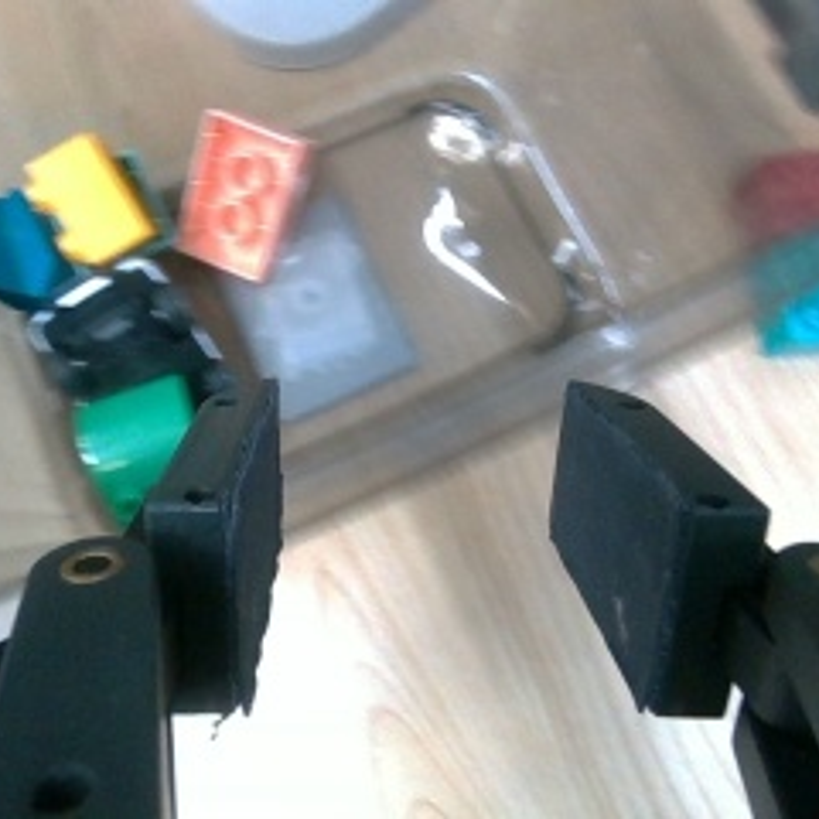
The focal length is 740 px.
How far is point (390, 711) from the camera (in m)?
0.233
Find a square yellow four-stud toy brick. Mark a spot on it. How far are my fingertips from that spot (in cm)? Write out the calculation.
Where the fingertips would meet: pixel (405, 451), depth ≈ 11.2 cm
Square yellow four-stud toy brick: pixel (80, 185), depth ≈ 20.7 cm
Ahead = object depth - fingertip depth = 20.7 - 11.2 = 9.5 cm
Right of the fingertips ≈ -8.3 cm
Down from the fingertips ≈ -6.9 cm
Total distance = √(ahead² + right² + down²) = √(9.5² + (-8.3)² + (-6.9)²) = 14.4 cm
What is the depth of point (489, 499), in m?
0.246
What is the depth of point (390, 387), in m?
0.254
